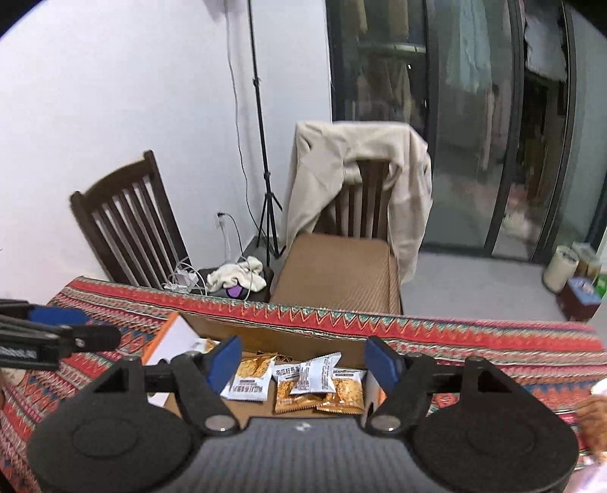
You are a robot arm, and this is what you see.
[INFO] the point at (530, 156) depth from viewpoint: 2.096 meters
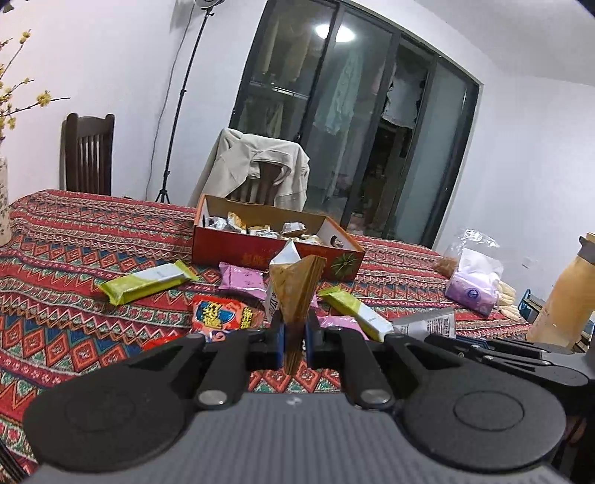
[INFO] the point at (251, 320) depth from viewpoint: 0.331 meters
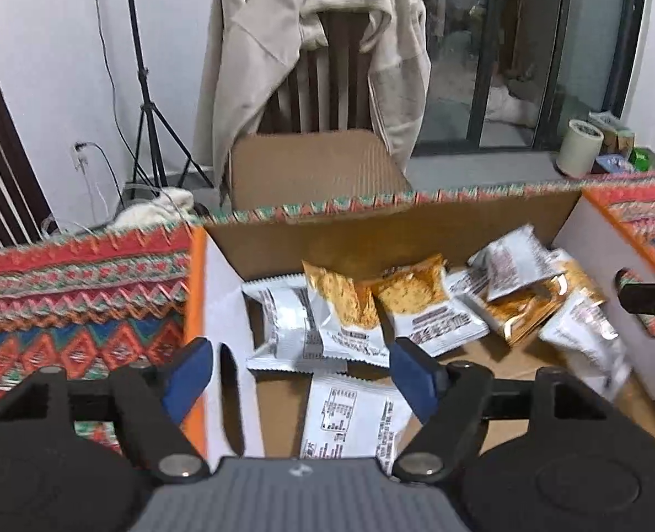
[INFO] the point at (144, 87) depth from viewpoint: 1.264 meters
